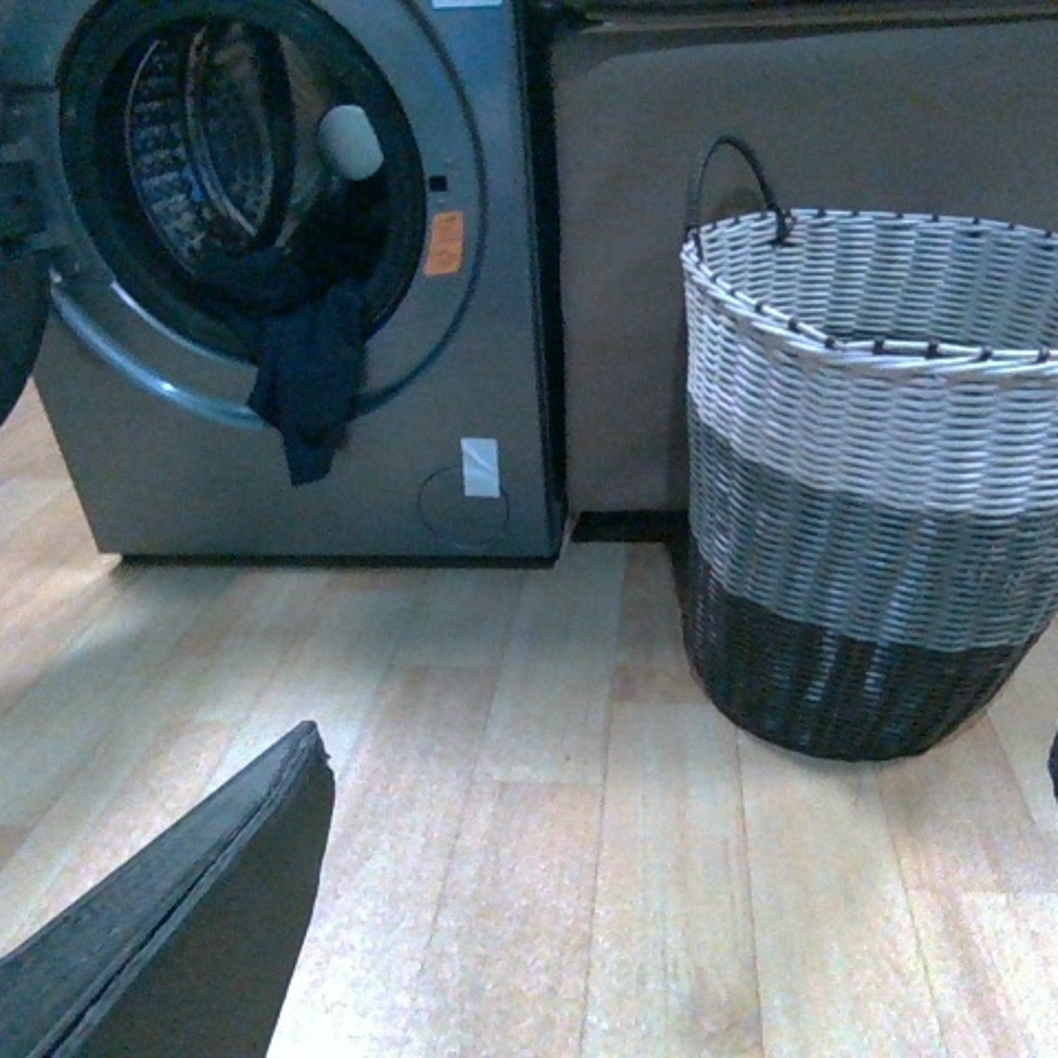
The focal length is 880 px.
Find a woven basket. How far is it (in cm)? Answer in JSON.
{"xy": [933, 397], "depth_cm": 60.9}
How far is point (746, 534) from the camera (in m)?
0.754
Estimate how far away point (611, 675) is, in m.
0.954
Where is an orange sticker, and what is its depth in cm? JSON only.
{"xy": [448, 230], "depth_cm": 89.8}
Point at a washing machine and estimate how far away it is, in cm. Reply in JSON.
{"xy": [60, 197], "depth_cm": 85.9}
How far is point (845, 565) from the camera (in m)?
0.711
